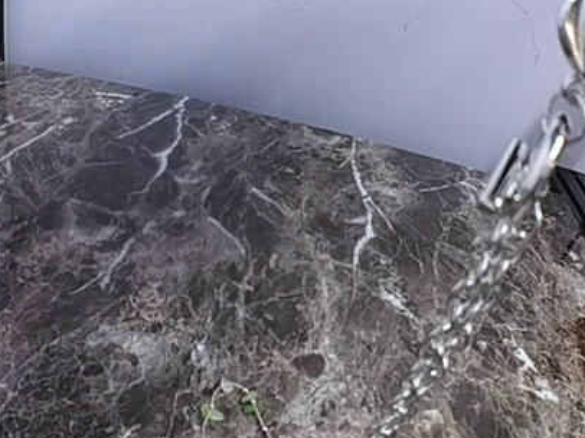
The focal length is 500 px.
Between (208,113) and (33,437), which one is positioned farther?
(208,113)

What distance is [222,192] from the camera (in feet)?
1.175

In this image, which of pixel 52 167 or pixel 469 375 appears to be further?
pixel 52 167

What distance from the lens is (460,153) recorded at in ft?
1.790

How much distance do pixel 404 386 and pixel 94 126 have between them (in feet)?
1.071

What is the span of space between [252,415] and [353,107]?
399 millimetres

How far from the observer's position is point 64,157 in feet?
1.163

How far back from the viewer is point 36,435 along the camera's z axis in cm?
17.8

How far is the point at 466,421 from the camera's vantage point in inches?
8.99

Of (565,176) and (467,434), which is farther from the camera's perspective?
(565,176)

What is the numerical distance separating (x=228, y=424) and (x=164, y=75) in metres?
0.453

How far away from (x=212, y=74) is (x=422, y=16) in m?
0.243

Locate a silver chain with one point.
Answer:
(477, 293)

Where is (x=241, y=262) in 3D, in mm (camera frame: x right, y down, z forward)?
(-31, 27, 299)

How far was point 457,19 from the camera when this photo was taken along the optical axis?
0.467 m

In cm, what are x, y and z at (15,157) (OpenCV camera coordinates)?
(-21.6, -4.7, 34.1)

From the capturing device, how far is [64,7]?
528 millimetres

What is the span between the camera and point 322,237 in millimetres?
335
